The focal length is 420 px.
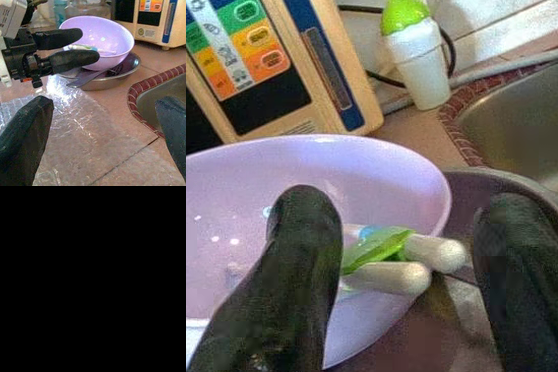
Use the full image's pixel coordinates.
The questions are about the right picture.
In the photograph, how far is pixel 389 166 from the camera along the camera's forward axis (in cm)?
22.5

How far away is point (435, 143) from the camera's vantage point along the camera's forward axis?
347 mm

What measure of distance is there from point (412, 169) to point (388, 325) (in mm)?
86

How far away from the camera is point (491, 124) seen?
42.0cm

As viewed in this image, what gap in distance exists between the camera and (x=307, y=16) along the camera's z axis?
0.327 metres

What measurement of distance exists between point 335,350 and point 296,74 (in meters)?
0.254

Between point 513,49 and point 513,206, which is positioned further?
point 513,49

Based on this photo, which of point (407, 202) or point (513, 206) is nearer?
point (513, 206)

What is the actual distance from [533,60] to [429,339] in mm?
356

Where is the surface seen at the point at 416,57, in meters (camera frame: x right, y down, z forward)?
(0.042, -0.122, 0.397)

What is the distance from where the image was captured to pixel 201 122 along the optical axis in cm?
34.9

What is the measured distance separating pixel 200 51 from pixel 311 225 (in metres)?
0.289

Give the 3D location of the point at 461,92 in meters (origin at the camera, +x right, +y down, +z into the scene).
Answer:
(0.094, -0.097, 0.435)

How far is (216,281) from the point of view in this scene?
0.677ft

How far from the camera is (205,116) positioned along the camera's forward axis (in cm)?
34.8

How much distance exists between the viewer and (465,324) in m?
0.166

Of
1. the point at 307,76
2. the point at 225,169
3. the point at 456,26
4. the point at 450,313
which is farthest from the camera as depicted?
the point at 456,26
